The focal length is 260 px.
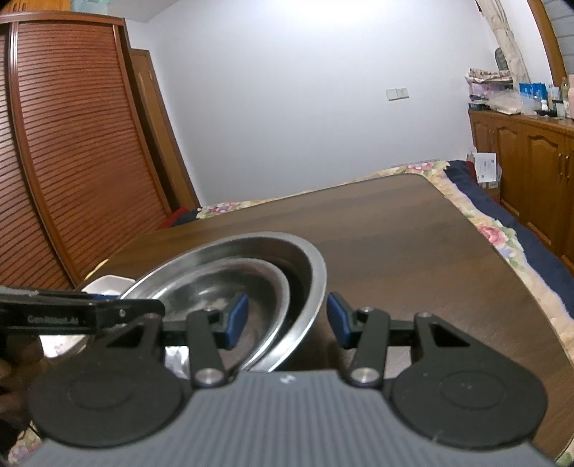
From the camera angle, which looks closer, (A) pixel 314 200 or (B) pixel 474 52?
(A) pixel 314 200

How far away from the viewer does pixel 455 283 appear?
0.565 ft

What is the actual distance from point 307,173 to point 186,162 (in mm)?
1169

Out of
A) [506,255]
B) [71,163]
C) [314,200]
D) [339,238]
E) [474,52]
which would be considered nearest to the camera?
[339,238]

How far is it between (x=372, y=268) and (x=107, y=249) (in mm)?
1125

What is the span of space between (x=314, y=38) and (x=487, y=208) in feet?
5.760

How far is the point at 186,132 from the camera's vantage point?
2213 mm

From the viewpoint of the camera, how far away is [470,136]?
167.7 centimetres

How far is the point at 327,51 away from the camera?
5.458 feet

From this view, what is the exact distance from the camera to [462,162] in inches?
43.49

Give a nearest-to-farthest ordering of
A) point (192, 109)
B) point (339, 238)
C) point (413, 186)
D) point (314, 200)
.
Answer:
point (339, 238) < point (413, 186) < point (314, 200) < point (192, 109)

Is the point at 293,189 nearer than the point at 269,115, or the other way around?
the point at 269,115

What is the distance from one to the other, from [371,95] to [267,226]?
185.8cm

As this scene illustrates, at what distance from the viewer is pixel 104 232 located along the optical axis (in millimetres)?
954

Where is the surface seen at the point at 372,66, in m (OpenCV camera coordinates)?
(0.639, -1.290, 1.650)

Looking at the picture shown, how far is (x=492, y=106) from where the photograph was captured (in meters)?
1.205

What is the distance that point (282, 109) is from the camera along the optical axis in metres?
1.957

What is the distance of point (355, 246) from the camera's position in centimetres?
27.2

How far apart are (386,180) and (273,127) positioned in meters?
1.823

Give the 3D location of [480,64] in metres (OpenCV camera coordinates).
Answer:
(1.544, -1.385, 1.356)

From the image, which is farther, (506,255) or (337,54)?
(337,54)

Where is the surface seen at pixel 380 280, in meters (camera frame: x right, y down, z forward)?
(0.076, 0.036, 0.209)

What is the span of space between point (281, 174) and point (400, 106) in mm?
1142
